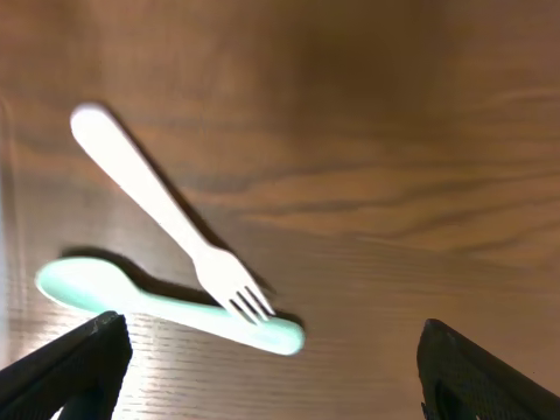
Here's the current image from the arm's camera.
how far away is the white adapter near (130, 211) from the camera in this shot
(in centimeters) This image doesn't seem to have a white adapter in it.
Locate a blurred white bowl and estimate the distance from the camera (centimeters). This photo doesn't show any blurred white bowl.
